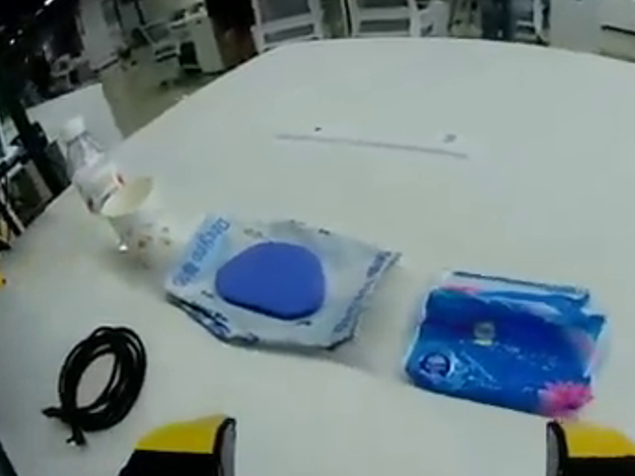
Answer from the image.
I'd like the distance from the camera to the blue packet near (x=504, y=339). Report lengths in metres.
0.242

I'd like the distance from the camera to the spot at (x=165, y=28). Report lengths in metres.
4.278

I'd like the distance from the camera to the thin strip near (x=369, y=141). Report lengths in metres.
0.517

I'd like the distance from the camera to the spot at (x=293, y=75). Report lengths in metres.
0.850

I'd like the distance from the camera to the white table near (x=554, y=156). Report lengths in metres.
0.408

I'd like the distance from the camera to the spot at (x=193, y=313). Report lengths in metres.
0.340

